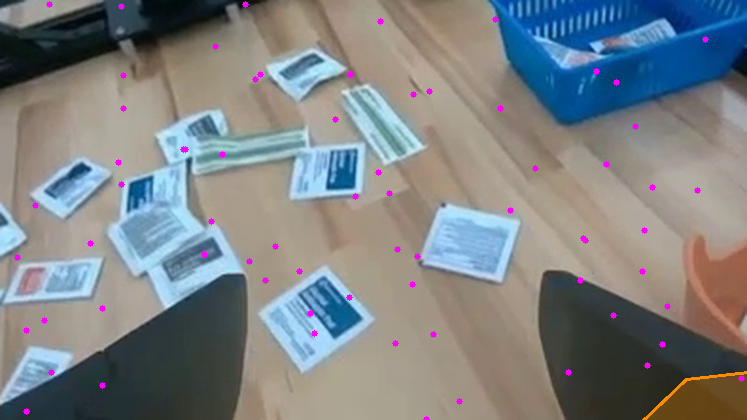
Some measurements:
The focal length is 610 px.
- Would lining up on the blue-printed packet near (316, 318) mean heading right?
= no
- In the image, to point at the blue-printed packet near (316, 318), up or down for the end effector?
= down
